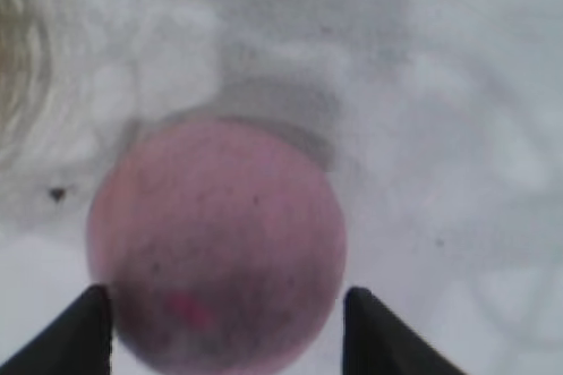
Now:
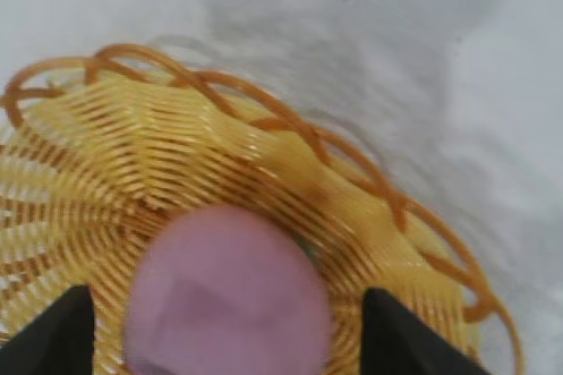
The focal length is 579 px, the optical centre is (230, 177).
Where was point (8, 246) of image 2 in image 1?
out of view
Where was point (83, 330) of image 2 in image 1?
on the gripper
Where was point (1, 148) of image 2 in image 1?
out of view
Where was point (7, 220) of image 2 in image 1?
out of view
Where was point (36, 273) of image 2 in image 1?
out of view
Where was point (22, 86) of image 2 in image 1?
out of view
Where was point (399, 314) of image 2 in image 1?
on the gripper
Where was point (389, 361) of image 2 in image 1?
on the gripper
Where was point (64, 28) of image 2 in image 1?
out of view
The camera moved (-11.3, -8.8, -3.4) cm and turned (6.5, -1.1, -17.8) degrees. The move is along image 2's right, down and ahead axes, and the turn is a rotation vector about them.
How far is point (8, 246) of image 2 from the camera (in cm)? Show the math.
In image 1: out of view, so can't triangulate
Depth by eye ≈ 18.0 cm
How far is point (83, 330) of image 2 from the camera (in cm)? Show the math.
In image 1: it moves with the camera, so can't triangulate
Depth by eye ≈ 11.0 cm
